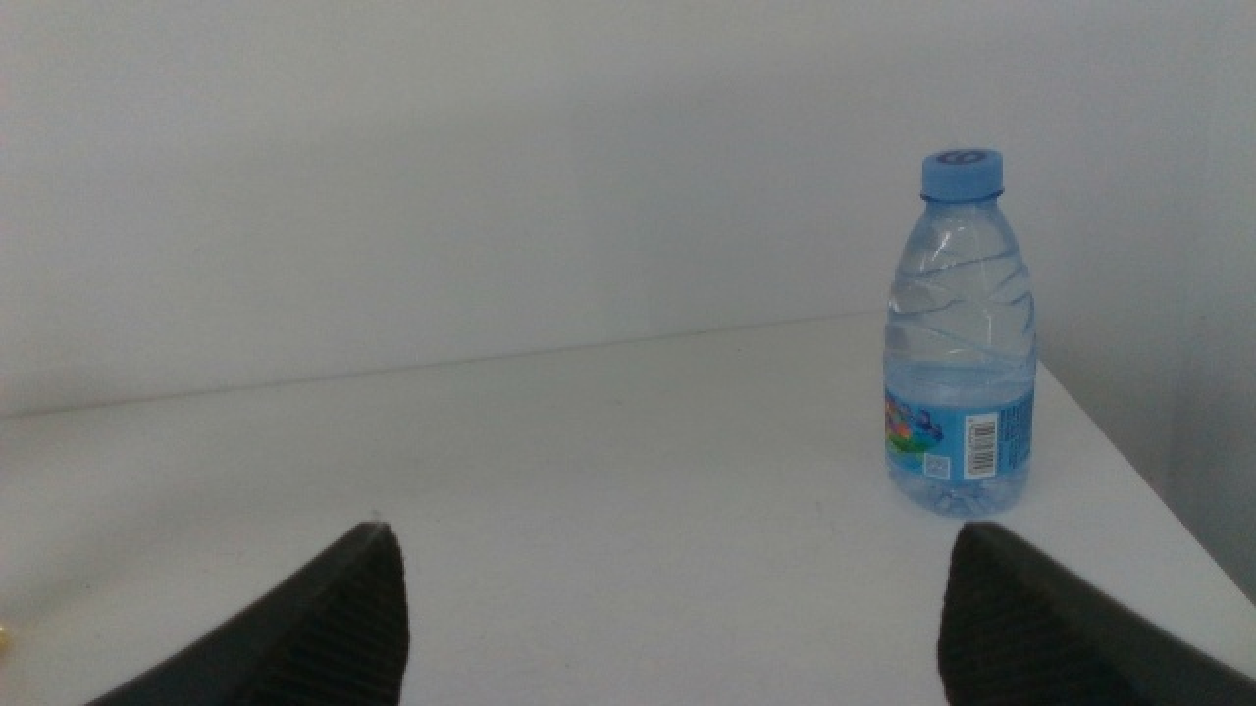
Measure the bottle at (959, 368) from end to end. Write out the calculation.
Actual size: about 16.4 cm
Endpoints: (959, 150), (959, 516)
Apparent size = 516 - 150 = 366 px
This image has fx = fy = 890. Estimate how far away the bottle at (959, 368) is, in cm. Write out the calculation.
Depth = focal length * actual size / apparent size = 890 * 16.4 / 366 = 39.9 cm
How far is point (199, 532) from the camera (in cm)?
48.9
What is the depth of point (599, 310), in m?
0.654
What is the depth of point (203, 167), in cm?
61.6
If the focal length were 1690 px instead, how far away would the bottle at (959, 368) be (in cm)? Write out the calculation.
Depth = focal length * actual size / apparent size = 1690 * 16.4 / 366 = 75.7 cm
